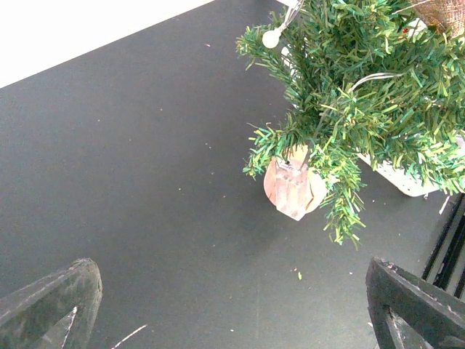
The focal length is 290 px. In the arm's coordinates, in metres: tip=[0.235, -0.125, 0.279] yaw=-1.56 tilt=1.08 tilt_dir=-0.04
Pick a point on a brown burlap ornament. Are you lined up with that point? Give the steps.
Brown burlap ornament: at (445, 14)
Where the gripper would land if lowered straight down: below the picture
Offset right in the picture ≈ 0.120 m
Offset up in the picture ≈ 0.144 m
Picture right, in the arm's axes = (cos(yaw), sin(yaw)) = (cos(-1.56), sin(-1.56)) = (0.011, -1.000)
Picture up, in the arm's axes = (-sin(yaw), cos(yaw)) = (1.000, 0.011)
Move = offset right · picture right + offset up · picture up = 0.120 · (0.011, -1.000) + 0.144 · (1.000, 0.011) = (0.145, -0.118) m
Target = tip + move = (0.235, -0.125) + (0.145, -0.118) = (0.380, -0.243) m
Length of the move = √(0.145² + (-0.118)²) = 0.187 m
Lined up (within 0.02 m)? 0.187 ≥ 0.02, so no
